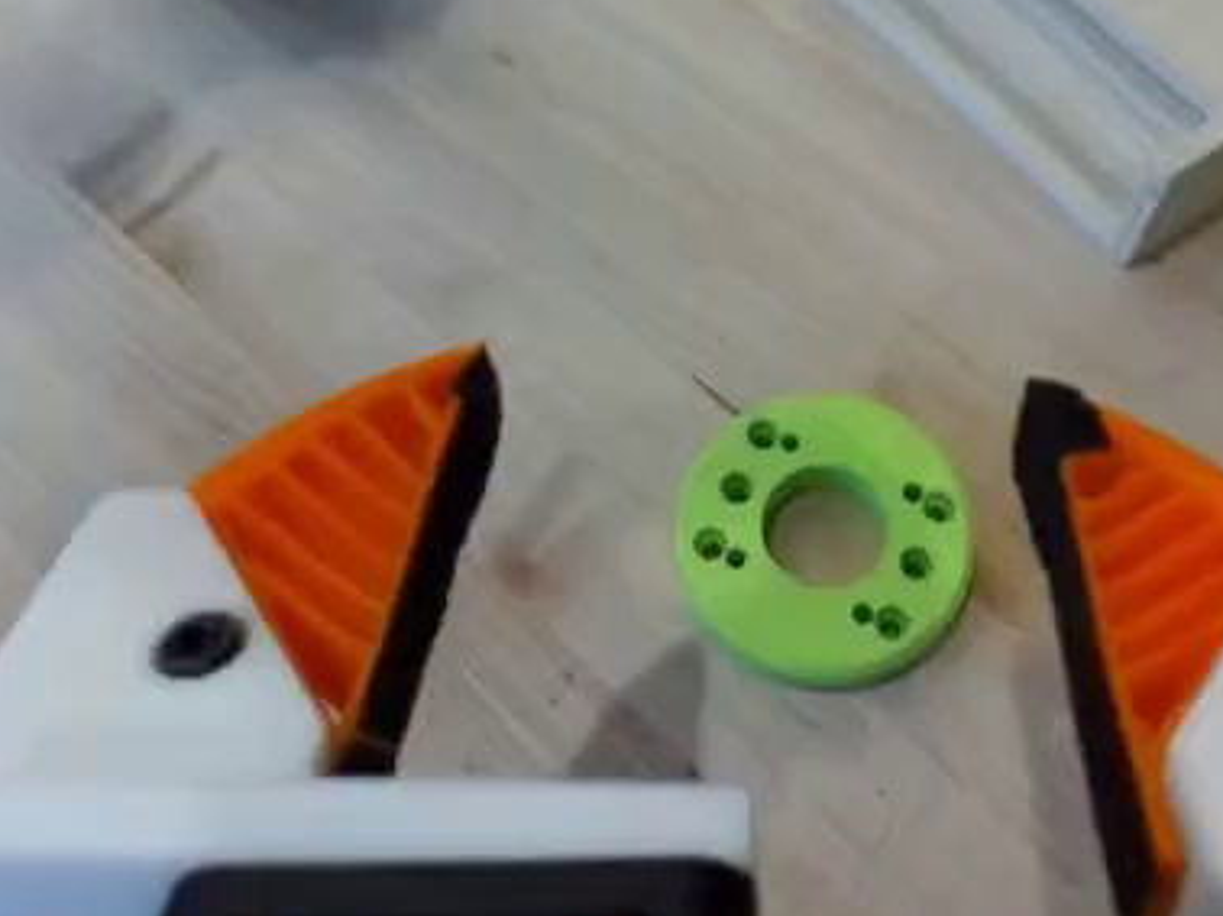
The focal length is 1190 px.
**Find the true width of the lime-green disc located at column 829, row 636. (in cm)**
9

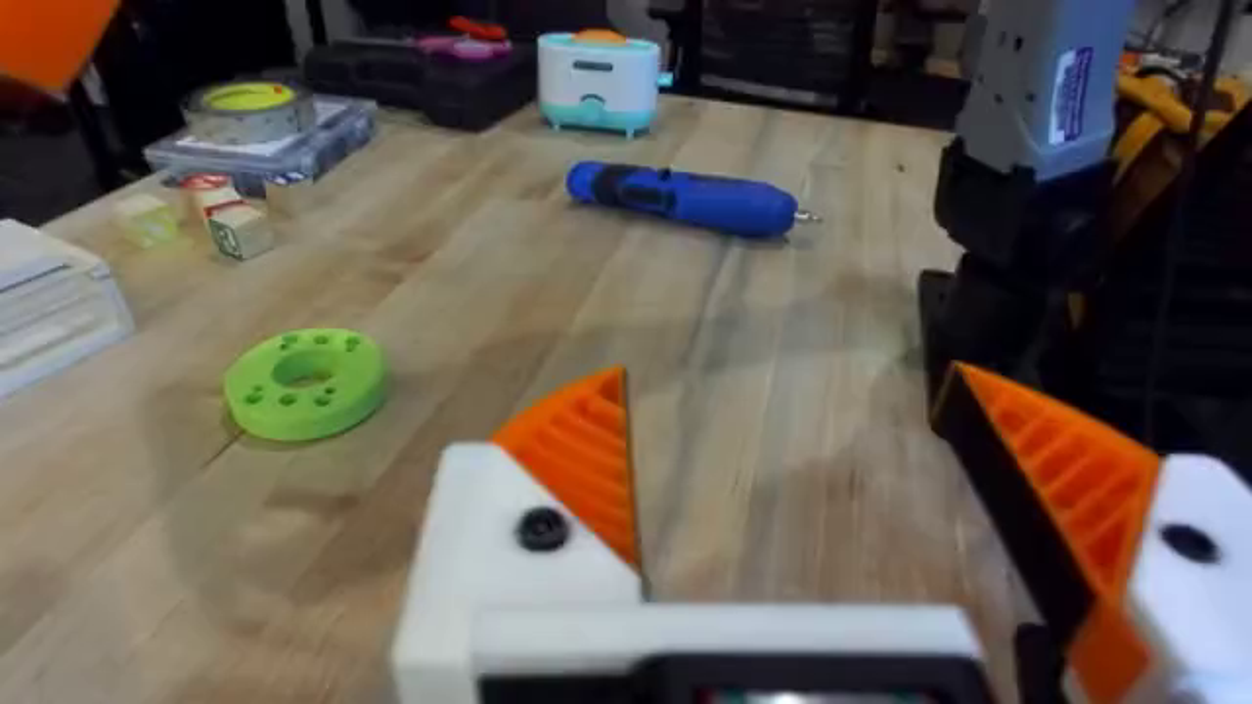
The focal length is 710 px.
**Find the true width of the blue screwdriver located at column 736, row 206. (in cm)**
4

